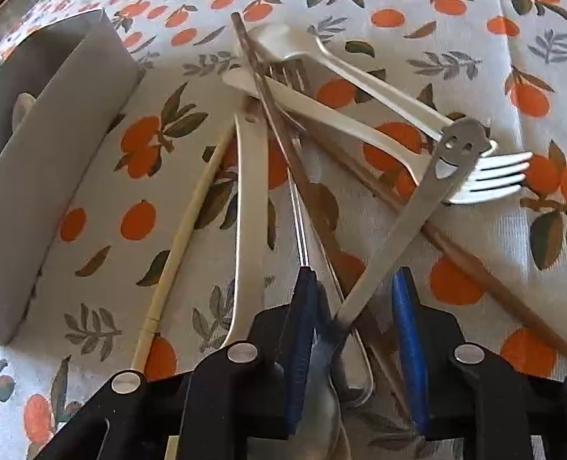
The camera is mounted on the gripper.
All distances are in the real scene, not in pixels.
The distance separating the point at (382, 279) and the point at (226, 49) is roughly 6.9 inches.
Relative to the camera, the point at (258, 213) sits at a depth of 6.1 inches.
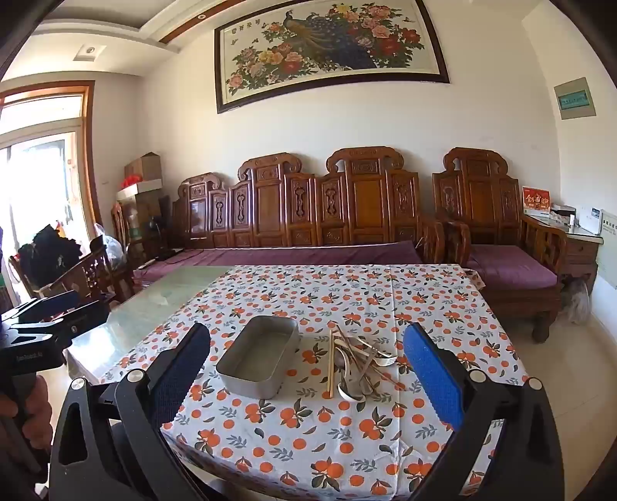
The distance separating the point at (481, 321) and the point at (142, 117) is roughly 126.8 inches.
Relative to the camera, the point at (481, 321) sits at a depth of 19.2 inches.
